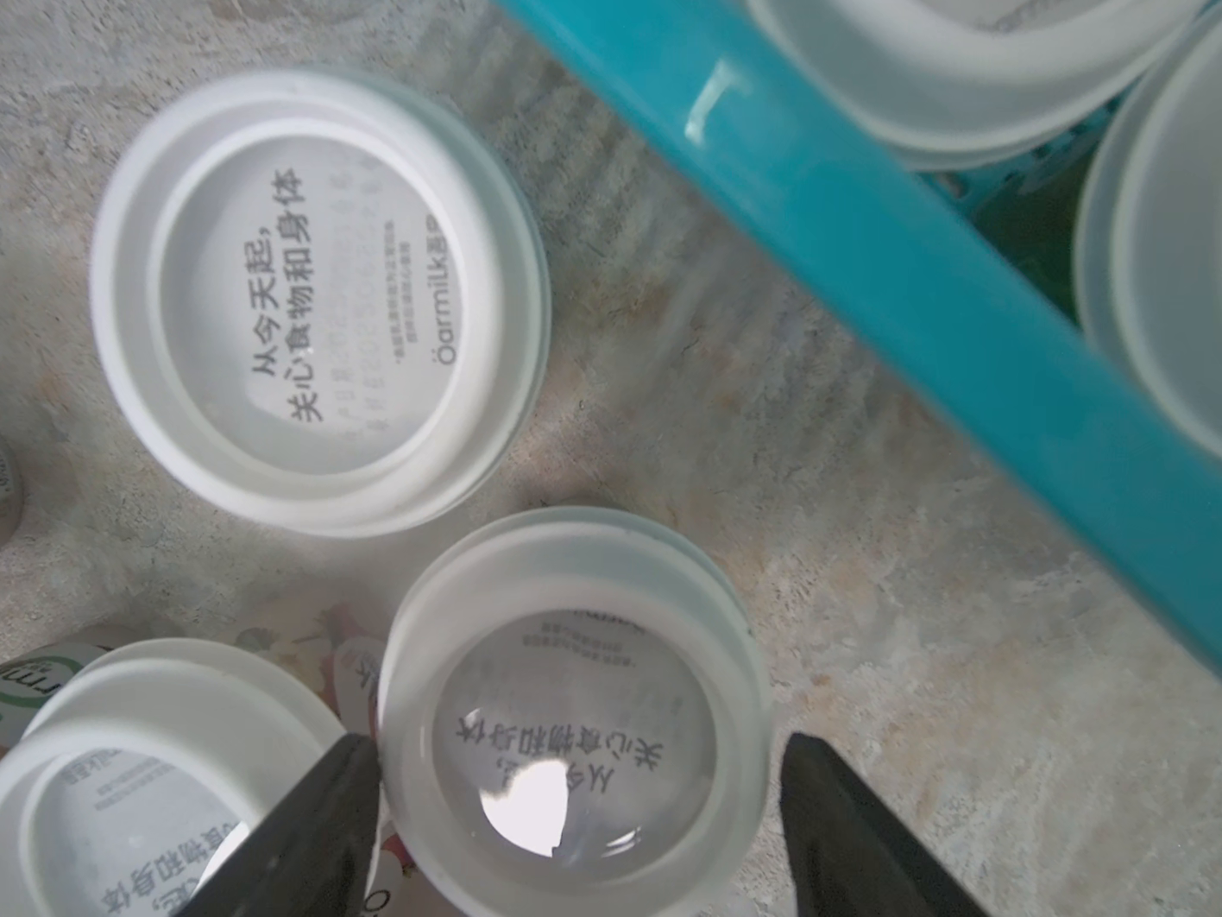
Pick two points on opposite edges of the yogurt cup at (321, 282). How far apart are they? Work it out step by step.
Physical span ≈ 6.8 cm
Opposite edges: (288, 527), (350, 75)
Apparent span = √((350 - 288)² + (527 - 75)²) = 456 px
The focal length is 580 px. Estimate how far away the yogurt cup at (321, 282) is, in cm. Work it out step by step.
Distance from the camera = focal length · physical span / apparent span = 580 · 6.8 / 456 = 8.6 cm
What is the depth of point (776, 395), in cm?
16.6
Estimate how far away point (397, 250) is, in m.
0.093
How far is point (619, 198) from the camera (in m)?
0.161
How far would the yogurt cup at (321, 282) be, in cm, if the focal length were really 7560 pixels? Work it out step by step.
Distance from the camera = focal length · physical span / apparent span = 7560 · 6.8 / 456 = 112.7 cm
